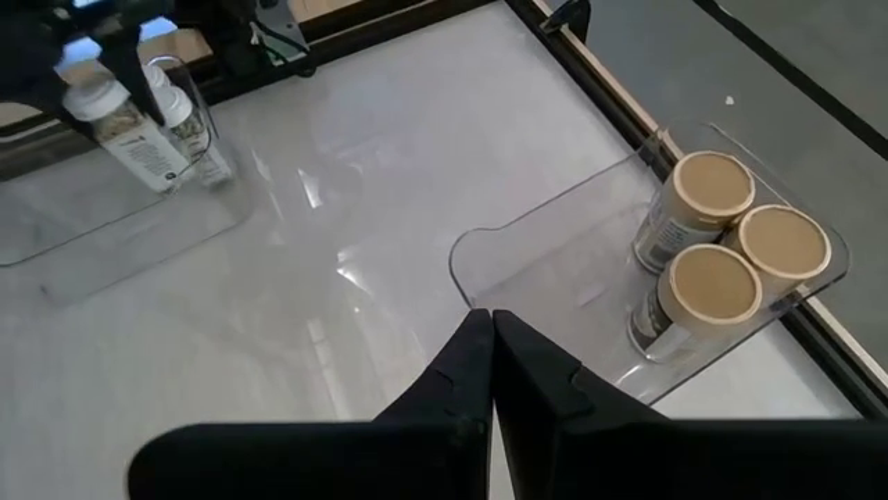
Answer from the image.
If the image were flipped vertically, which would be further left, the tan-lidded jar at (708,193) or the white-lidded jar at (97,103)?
The white-lidded jar
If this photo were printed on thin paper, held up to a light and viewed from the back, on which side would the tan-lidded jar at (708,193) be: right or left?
Left
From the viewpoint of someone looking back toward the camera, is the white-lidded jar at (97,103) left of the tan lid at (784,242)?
No
